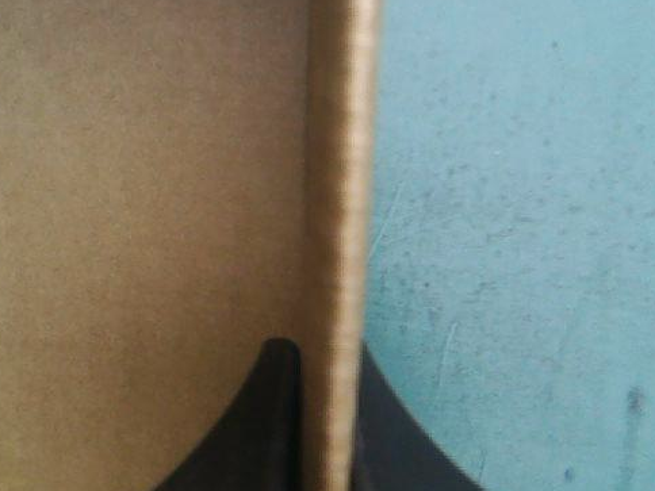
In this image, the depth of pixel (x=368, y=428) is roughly 9.0 centimetres.
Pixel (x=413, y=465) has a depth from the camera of 8.1 centimetres.
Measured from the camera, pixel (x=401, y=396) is 26.9 centimetres away.
